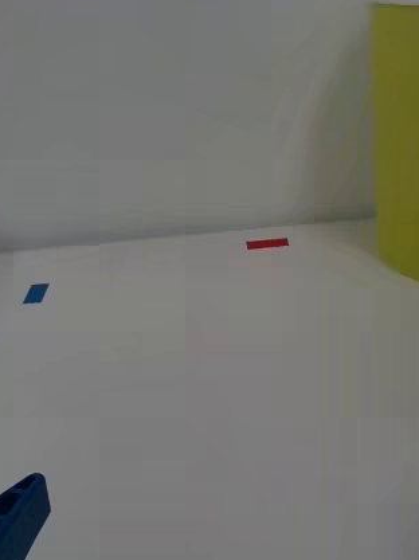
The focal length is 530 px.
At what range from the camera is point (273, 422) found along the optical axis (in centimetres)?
34.9

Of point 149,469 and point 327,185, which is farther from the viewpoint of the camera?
point 327,185

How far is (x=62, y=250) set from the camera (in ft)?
2.123

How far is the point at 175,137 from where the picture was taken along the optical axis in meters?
0.583

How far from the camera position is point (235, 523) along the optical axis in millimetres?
283

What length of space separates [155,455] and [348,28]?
0.438 m

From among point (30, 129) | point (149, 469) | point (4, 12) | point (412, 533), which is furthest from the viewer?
point (30, 129)

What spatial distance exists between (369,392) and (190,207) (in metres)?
0.333

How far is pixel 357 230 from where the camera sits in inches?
23.45

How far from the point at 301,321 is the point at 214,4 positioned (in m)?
0.310

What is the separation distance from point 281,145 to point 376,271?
17.5 cm

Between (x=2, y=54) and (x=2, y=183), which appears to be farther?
(x=2, y=183)

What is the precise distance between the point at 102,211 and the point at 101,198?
16mm

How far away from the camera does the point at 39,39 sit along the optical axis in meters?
0.544

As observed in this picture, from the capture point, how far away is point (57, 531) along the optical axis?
294 mm

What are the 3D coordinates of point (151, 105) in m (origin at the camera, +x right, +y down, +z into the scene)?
(-0.059, -0.178, 0.569)

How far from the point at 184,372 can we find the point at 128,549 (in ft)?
0.505

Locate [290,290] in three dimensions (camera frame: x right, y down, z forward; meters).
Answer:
(0.078, 0.011, 0.502)

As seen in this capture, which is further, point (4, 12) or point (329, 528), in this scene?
point (4, 12)

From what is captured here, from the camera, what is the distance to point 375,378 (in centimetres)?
37.7

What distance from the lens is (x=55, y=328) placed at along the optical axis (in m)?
0.492

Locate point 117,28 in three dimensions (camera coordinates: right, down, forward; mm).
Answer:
(-86, -238, 536)

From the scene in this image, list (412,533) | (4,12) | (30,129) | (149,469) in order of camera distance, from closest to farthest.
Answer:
(412,533)
(149,469)
(4,12)
(30,129)
